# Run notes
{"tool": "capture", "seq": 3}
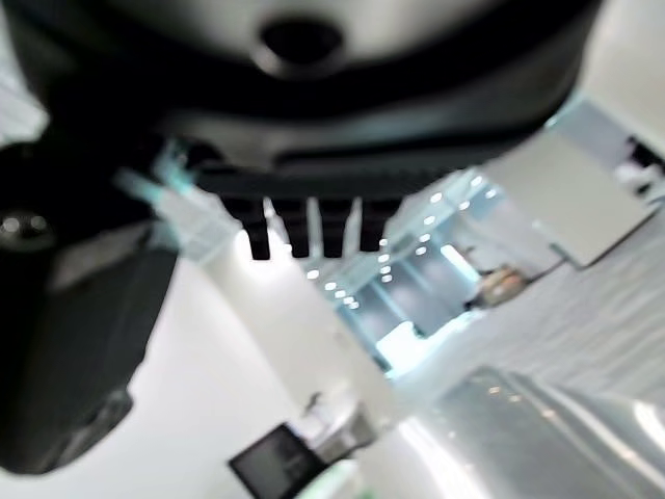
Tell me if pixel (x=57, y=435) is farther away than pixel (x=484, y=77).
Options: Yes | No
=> Yes
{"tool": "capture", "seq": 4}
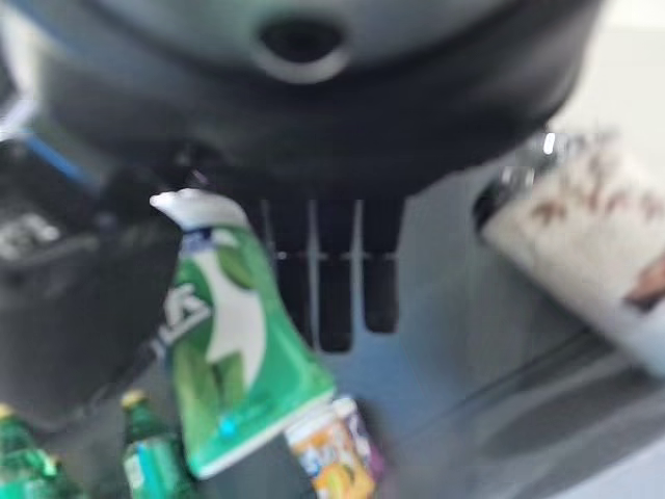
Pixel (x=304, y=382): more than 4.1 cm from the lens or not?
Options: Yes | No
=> Yes
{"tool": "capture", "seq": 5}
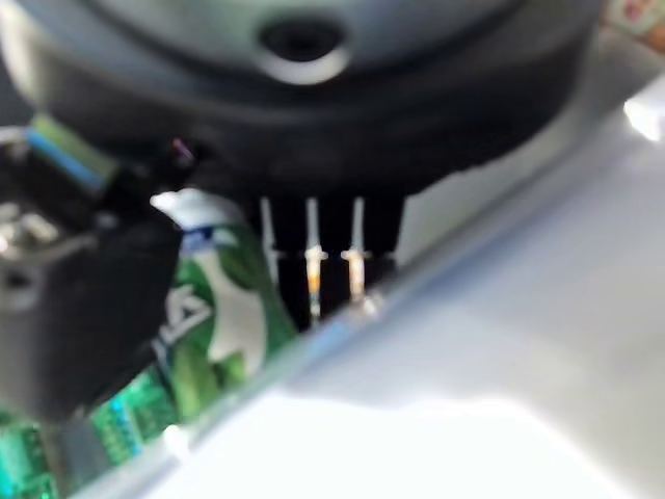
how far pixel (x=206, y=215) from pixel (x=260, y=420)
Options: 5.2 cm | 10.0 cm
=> 5.2 cm
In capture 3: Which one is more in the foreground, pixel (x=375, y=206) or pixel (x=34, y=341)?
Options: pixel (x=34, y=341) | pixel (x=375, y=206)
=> pixel (x=34, y=341)
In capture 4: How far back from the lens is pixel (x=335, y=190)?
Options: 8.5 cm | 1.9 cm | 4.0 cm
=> 8.5 cm
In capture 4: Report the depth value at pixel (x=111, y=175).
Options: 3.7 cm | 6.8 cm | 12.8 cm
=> 6.8 cm
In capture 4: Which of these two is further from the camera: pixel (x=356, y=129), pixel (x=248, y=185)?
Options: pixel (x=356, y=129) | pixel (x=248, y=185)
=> pixel (x=248, y=185)
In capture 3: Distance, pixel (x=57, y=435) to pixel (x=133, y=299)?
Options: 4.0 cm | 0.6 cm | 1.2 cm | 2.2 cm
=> 4.0 cm
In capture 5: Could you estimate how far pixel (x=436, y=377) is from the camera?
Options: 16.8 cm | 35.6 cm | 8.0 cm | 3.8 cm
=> 8.0 cm
